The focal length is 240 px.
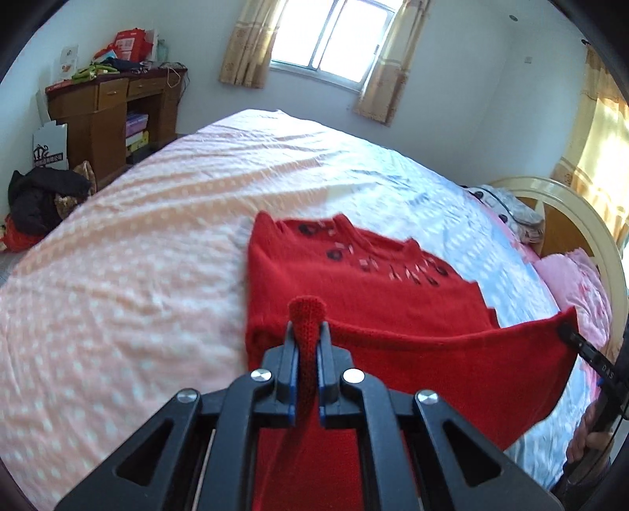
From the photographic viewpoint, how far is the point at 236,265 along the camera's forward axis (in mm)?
244

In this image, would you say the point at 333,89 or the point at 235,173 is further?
the point at 333,89

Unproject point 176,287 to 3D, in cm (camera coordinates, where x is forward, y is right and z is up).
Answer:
(19.8, -12.0, -1.8)

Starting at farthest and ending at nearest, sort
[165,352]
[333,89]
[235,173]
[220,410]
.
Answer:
1. [333,89]
2. [235,173]
3. [165,352]
4. [220,410]

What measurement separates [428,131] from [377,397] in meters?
2.35

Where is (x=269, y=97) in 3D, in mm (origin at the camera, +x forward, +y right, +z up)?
(1643, -318, 1427)

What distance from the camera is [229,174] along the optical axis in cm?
36.0

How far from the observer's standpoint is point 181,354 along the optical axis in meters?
0.16

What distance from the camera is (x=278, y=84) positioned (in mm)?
1573

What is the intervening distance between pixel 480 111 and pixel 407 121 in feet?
2.77

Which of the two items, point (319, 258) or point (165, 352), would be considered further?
point (319, 258)

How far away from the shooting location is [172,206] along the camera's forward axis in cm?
25.5

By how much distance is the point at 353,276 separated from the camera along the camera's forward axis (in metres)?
0.28

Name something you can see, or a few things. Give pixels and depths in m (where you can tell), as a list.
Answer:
- headboard [581,219]
- wooden desk [102,105]
- small red knitted sweater [354,283]: 0.270 m
- bed cover [137,244]: 0.212 m

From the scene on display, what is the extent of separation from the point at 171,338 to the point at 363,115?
6.825 feet

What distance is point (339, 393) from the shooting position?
0.07m

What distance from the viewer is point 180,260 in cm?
22.0

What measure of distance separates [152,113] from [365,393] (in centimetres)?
217.6
